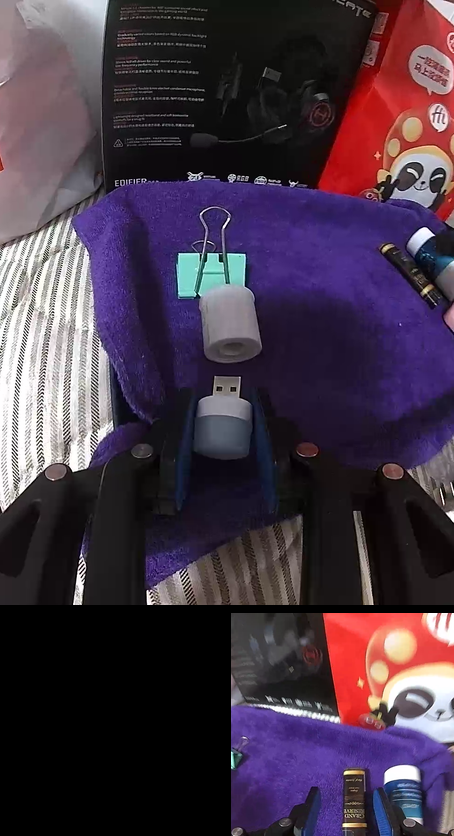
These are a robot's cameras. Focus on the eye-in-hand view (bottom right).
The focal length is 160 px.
- The blue bottle at [405, 795] or the point at [280, 786], which one's closer?
- The blue bottle at [405, 795] is in front.
- Tell me how far into the scene the black stick at [353, 806] sits, measured from the camera. [mm]
- 139 mm.
- How far does the point at [366, 717] lie from the point of view of this shot, in mm?
- Around 184 mm.
- Does the point at [337, 657] appear closer to the camera than the point at [242, 720] in this picture?
- yes
- distance camera the point at [261, 675]
[mm]
- Depth: 222 mm.
- The point at [300, 824] is less than 40 mm from camera, true?
- no
- camera to the point at [448, 628] distance pls
[mm]
- Its depth is about 87 mm.
